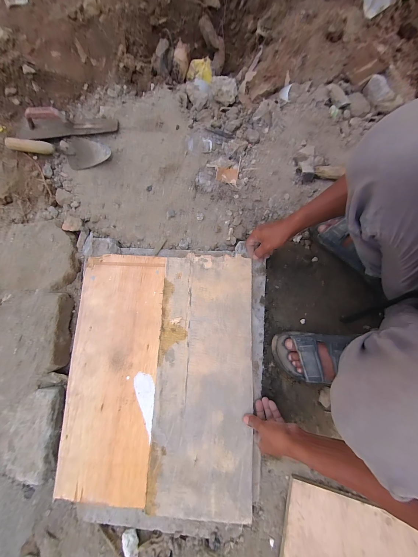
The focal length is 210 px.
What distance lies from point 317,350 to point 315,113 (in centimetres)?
73.4

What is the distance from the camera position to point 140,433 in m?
0.48

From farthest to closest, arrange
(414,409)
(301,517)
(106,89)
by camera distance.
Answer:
(106,89)
(301,517)
(414,409)

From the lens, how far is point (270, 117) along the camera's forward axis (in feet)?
2.26

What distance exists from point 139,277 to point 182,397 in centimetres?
31.8

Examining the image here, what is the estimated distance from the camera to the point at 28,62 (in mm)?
651

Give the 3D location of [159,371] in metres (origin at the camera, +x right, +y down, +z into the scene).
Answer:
(-0.119, 0.224, 0.501)

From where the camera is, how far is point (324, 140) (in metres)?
0.68

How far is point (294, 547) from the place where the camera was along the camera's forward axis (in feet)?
1.36

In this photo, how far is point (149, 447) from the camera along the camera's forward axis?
1.544ft

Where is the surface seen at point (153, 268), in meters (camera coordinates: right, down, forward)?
(-0.148, -0.026, 0.563)

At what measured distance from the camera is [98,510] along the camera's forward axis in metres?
0.48

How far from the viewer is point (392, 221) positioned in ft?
0.78

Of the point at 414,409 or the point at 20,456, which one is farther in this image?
the point at 20,456

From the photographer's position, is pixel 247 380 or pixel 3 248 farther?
pixel 3 248

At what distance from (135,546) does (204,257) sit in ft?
2.16

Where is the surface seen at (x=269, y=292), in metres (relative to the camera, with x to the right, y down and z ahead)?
(0.158, 0.038, 0.549)

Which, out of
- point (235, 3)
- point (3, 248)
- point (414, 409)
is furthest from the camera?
point (235, 3)

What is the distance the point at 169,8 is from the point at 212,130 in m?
0.59

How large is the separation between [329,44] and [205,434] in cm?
130.9

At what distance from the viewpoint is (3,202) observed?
59.2 cm

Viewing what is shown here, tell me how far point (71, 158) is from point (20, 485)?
845mm

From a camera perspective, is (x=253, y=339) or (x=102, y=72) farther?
(x=102, y=72)
